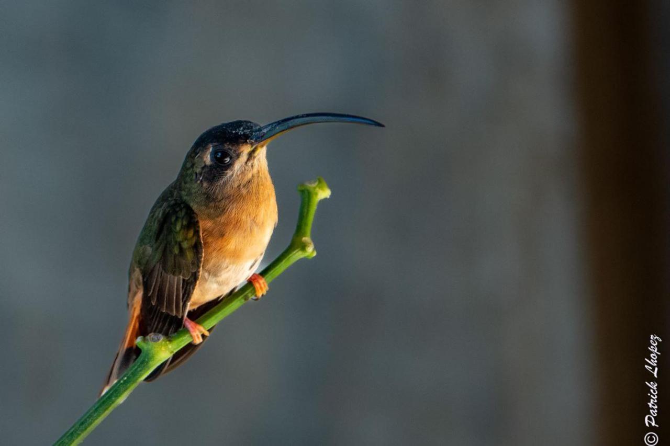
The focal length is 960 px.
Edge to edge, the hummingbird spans 3.8 centimeters.
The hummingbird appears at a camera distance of 26.1 centimeters.
